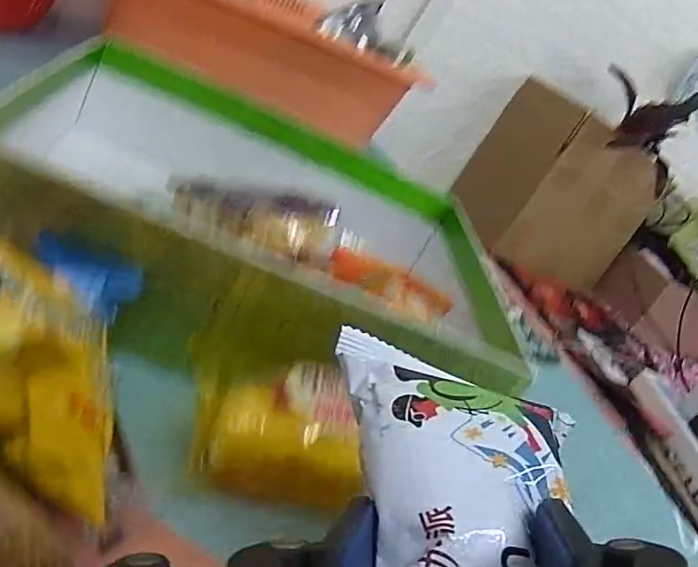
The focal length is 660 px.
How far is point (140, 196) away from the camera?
1.290 ft

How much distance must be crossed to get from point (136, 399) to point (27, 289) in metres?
0.101

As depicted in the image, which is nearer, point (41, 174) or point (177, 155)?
point (41, 174)

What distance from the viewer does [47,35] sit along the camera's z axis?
0.566m

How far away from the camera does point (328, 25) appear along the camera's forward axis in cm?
52.9

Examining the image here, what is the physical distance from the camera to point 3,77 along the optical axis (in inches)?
17.42

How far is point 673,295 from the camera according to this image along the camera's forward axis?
962 mm

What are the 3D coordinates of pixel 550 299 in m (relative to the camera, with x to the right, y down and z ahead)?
(0.280, 0.020, 0.888)

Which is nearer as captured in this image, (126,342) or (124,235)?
(124,235)

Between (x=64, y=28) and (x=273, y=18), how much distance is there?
272 mm

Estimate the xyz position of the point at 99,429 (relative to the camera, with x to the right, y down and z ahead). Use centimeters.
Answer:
(-7.2, 3.9, 17.6)

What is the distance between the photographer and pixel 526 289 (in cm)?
87.0

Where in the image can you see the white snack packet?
[459,464]

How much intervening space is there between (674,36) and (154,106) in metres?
0.910

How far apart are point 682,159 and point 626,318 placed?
0.398m

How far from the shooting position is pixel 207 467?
9.09 inches

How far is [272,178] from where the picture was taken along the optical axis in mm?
453

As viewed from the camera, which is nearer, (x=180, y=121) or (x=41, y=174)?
(x=41, y=174)
